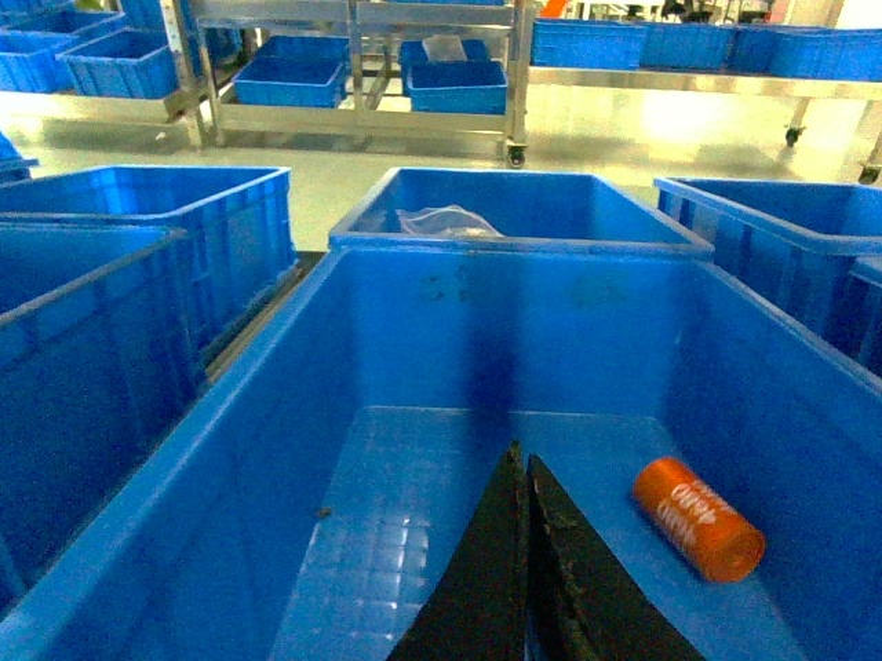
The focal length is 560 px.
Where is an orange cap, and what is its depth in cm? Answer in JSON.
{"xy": [700, 519], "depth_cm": 34.9}
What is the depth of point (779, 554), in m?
0.327
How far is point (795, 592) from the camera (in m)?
0.311
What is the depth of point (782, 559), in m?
0.324
